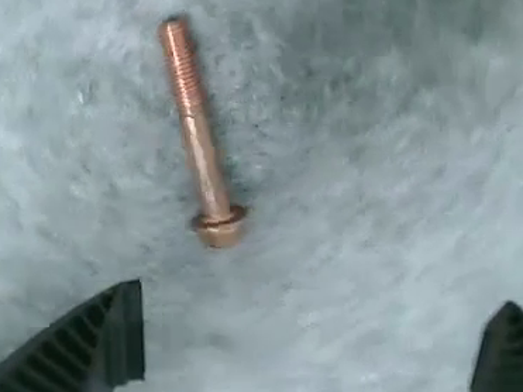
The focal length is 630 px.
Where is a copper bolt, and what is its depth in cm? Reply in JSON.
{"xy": [199, 129], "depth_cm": 21.2}
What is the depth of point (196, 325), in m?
0.242
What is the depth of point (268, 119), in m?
0.217
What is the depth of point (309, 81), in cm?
21.3
